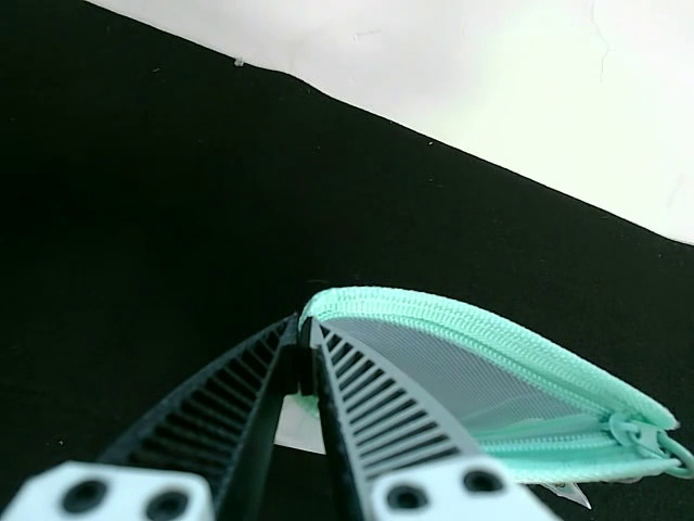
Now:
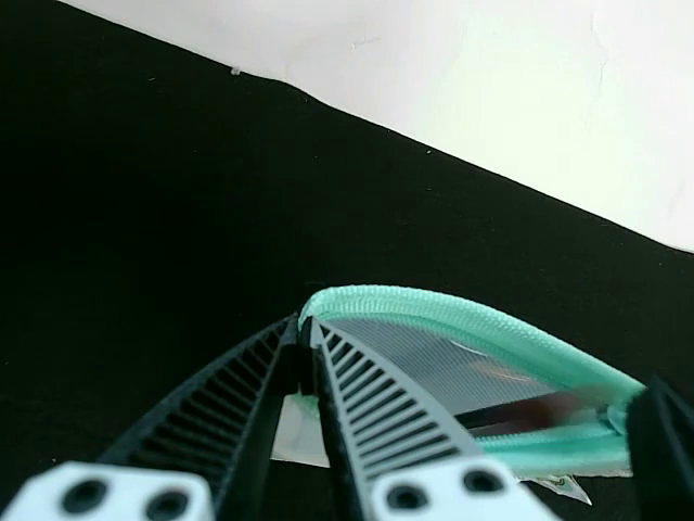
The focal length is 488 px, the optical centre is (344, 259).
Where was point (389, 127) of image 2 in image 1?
[391, 118]
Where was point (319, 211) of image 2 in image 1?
[321, 200]
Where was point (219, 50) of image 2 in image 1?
[223, 42]
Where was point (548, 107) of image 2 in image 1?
[548, 101]
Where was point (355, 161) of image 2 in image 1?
[357, 151]
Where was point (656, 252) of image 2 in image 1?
[656, 244]
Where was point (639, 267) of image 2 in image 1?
[639, 259]
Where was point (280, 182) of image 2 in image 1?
[283, 172]
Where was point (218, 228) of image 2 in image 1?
[221, 217]
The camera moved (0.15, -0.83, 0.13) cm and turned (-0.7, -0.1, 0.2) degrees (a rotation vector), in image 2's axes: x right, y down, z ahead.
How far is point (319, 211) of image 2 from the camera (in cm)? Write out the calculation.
Same point in image 1: (321, 200)
Lens distortion: small
Without the rotation = (321, 200) rotated by (0.7, 0.1, -0.2) degrees = (322, 194)
Parallax in y = 194 - 211 = -17 px
Pixels from centre = 194 - 259 = -65 px
Depth = (focal length * move down - pixels from centre * move ahead) / parallax = (488 * (-0.83) - (-65) * 0.13) / (-17) = (-405.04 - (-8.45)) / (-17) = -396.59 / (-17) = 23.3 cm
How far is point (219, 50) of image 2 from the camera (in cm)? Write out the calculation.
Same point in image 1: (223, 42)
Lens distortion: small
Without the rotation = (223, 42) rotated by (0.7, 0.1, -0.2) degrees = (222, 35)
Parallax in y = 35 - 50 = -15 px
Pixels from centre = 35 - 259 = -224 px
Depth = (focal length * move down - pixels from centre * move ahead) / parallax = (488 * (-0.83) - (-224) * 0.13) / (-15) = (-405.04 - (-29.12)) / (-15) = -375.92 / (-15) = 25.1 cm
